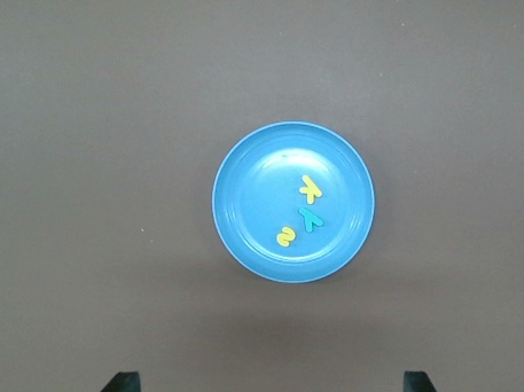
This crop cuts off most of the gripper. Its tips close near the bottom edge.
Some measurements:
Question: Within 4 cm, is the end effector aimed at the blue plate at (x=294, y=194)?
Answer: No

